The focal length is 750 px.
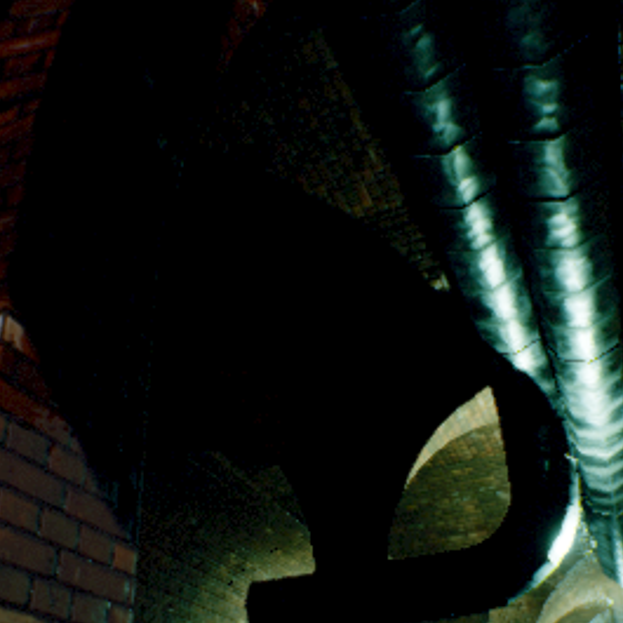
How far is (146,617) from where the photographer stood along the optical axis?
11.1m

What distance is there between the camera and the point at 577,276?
525cm

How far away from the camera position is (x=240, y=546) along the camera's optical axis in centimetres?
1214

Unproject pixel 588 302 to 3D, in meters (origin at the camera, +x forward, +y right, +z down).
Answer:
(5.54, 2.00, -0.02)

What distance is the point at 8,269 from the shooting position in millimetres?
2099

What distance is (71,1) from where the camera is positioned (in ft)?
8.79

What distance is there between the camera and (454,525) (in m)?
10.6

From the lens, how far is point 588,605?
55.9ft

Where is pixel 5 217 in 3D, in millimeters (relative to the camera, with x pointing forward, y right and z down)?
(2233, -877, -247)

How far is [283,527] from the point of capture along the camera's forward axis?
38.0 feet

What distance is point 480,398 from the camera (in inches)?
315
